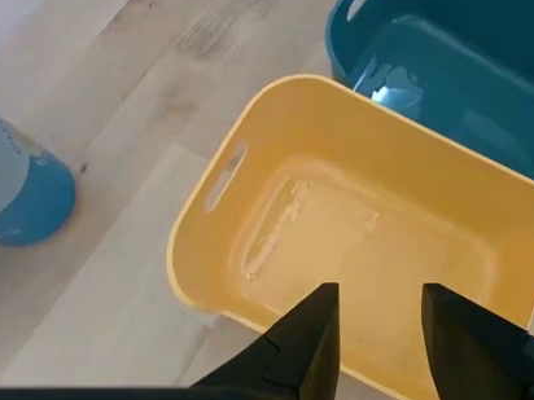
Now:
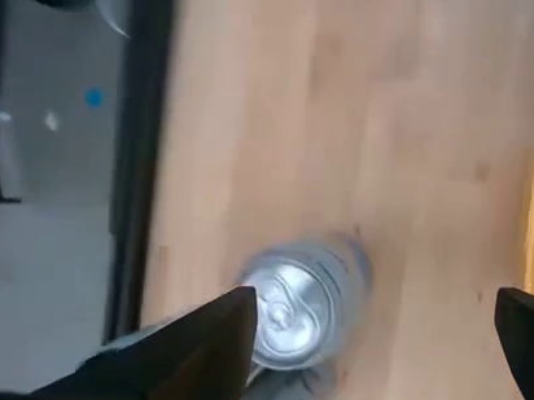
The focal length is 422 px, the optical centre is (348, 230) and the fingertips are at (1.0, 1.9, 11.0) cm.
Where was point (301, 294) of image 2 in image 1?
out of view
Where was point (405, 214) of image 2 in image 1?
[138, 172]
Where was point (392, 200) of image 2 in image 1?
[132, 156]
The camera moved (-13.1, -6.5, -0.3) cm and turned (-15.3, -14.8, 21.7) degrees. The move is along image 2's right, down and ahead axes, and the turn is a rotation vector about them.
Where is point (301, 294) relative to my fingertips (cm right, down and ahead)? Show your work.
In image 1: out of view, so can't triangulate
Estimated depth ≈ 19.8 cm
Right of the camera = (x - centre x) × depth / focal length = (301 - 348) × 19.8 / 422 = -2.2 cm
Down from the camera = (y - centre y) × depth / focal length = (294 - 230) × 19.8 / 422 = 3.0 cm
Offset = (right, down, depth) - fingertips = (-2.2, 3.0, 19.8) - (1.0, 1.9, 11.0) = (-3.2, 1.1, 8.8) cm
Between the fingers? no
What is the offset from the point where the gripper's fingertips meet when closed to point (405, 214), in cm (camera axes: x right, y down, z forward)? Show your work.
In image 1: (138, 172)
Lens distortion: small
Without the rotation = (138, 172) rotated by (15.3, 14.8, -21.7) degrees = (226, 125)
Parallax in x = 226 - 405 = -179 px
Pixels from centre = 226 - 348 = -122 px
Depth = (focal length × move right - pixels from centre × move ahead) / parallax = (422 × (-13.1) - (-122) × (-0.3)) / (-179) = (-5528.2 - 36.6) / (-179) = -5564.8 / (-179) = 31.1 cm
Right of the camera = (x - centre x) × depth / focal length = (405 - 348) × 31.1 / 422 = 4.2 cm
Down from the camera = (y - centre y) × depth / focal length = (214 - 230) × 31.1 / 422 = -1.2 cm
Offset = (right, down, depth) - fingertips = (4.2, -1.2, 31.1) - (1.0, 1.9, 11.0) = (3.2, -3.1, 20.1) cm
Between the fingers? no
